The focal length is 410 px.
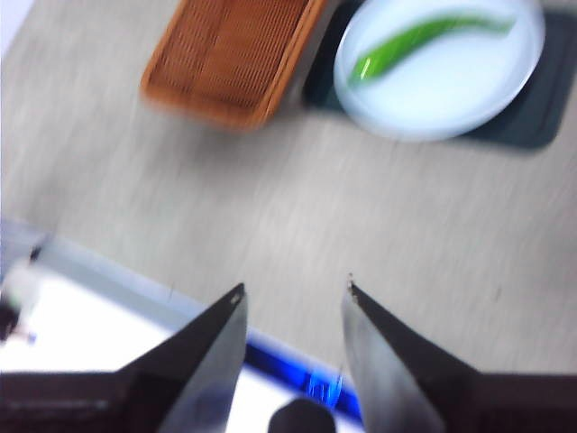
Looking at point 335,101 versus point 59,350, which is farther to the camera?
point 59,350

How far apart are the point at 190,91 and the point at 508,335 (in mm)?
462

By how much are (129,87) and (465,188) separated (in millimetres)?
489

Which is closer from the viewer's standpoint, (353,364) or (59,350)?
(353,364)

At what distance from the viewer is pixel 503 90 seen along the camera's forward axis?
0.396 metres

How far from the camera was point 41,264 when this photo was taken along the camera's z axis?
1.866ft

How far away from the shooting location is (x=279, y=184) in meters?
0.472

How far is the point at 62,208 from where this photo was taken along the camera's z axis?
585 mm

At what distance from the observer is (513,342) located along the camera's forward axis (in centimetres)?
34.8

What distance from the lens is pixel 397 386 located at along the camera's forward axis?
0.084 metres

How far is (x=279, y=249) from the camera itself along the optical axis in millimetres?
449

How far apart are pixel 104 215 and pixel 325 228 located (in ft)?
1.034

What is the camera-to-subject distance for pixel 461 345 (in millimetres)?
362

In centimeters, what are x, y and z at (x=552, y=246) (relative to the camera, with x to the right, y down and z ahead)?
(22.5, 2.8, 35.9)

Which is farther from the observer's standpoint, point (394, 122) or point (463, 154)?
point (394, 122)

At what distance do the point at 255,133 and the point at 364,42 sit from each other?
0.163 meters

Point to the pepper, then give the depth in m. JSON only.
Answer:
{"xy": [424, 37], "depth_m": 0.428}

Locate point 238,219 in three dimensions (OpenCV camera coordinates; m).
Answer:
(-0.067, 0.005, 0.478)
